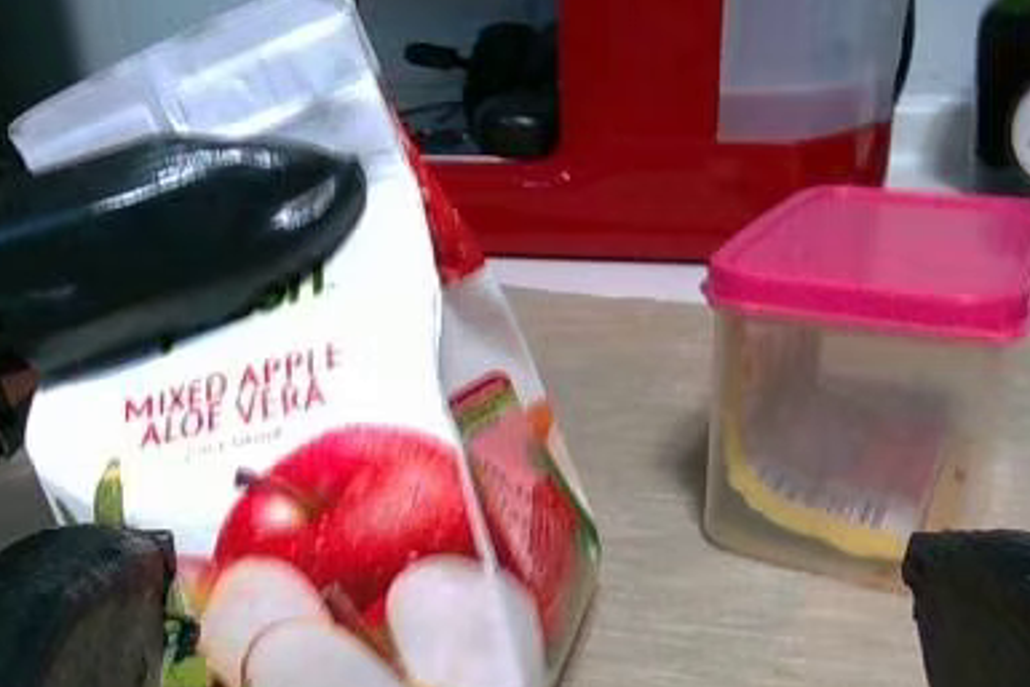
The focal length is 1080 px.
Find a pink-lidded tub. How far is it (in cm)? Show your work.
Pixel: (873, 386)
Opposite edges: (715, 339), (1002, 406)
Size in pixels = √((1002 - 715)² + (406 - 339)²) = 295 px
Actual size ≈ 5.7 cm
Distance = focal length · actual size / size in pixels = 1080 · 5.7 / 295 = 20.9 cm
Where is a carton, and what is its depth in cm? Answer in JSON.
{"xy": [370, 495], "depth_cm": 16.2}
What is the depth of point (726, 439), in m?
0.236
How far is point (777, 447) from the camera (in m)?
0.231
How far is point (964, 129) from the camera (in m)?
0.577
